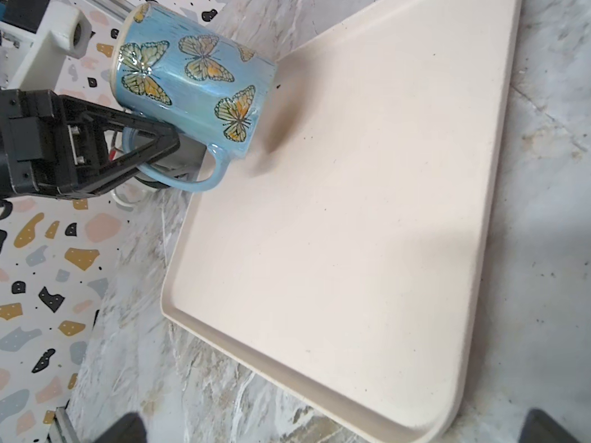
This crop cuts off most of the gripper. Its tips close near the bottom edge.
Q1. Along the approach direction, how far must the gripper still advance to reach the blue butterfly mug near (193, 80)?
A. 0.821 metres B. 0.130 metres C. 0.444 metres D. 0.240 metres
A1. D

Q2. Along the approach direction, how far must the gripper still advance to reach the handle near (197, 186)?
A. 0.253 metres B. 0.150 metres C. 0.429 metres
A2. A

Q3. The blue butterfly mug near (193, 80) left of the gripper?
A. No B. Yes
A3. B

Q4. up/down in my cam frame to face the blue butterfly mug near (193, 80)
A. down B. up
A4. B

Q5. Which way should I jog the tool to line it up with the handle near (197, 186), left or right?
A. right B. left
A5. B

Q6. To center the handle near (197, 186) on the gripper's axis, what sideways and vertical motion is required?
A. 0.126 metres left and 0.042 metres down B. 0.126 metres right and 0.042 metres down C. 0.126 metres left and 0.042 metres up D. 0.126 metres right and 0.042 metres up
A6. A

